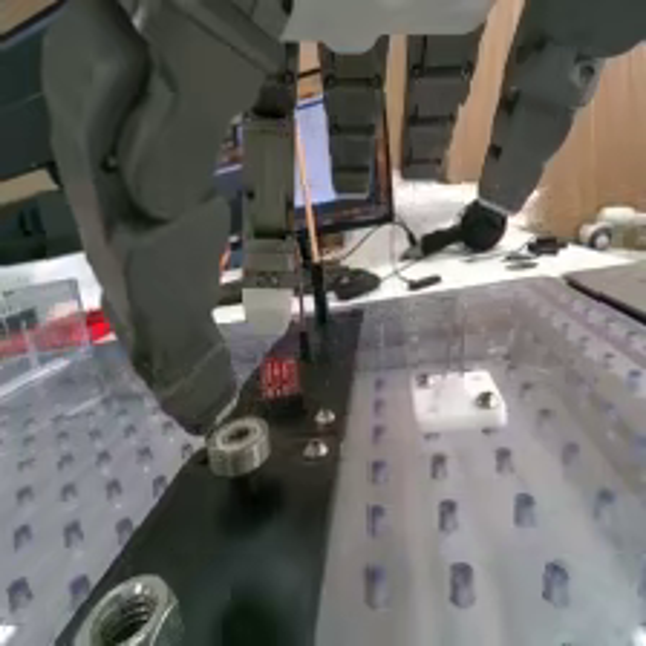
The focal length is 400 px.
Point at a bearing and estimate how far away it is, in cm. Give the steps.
Pixel: (243, 462)
Opposite edges: (207, 458), (270, 437)
Apparent size = √((270 - 207)² + (458 - 437)²) = 66 px
Physical size ≈ 2.3 cm
Depth = focal length · physical size / apparent size = 400 · 2.3 / 66 = 13.9 cm
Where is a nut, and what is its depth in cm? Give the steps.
Pixel: (131, 615)
Opposite edges: (90, 609), (180, 609)
Apparent size = 180 - 90 = 90 px
Physical size ≈ 2.0 cm
Depth = focal length · physical size / apparent size = 400 · 2.0 / 90 = 8.9 cm
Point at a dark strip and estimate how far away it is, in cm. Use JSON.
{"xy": [304, 506], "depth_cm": 13.6}
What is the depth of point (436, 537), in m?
0.123
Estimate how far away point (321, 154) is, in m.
1.000
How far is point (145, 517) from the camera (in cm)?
14.4
